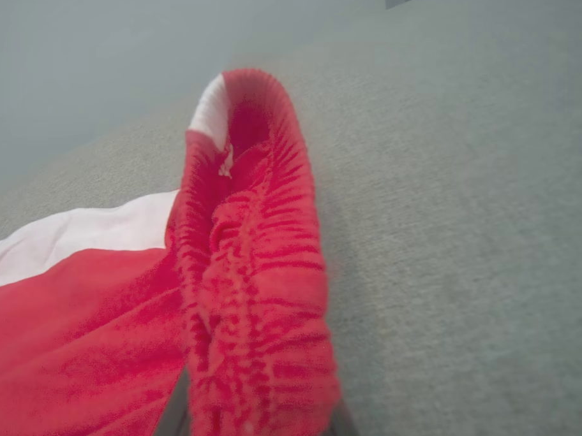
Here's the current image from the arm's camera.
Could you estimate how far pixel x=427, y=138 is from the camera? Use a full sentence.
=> The distance from the camera to pixel x=427, y=138 comes out to 14.1 centimeters.
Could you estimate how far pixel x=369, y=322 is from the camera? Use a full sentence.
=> The distance from the camera to pixel x=369, y=322 comes out to 9.9 centimeters.
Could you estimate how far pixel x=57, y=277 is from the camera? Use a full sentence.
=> The distance from the camera to pixel x=57, y=277 comes out to 12.4 centimeters.
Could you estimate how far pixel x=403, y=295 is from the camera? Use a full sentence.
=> The distance from the camera to pixel x=403, y=295 comes out to 10.2 centimeters.
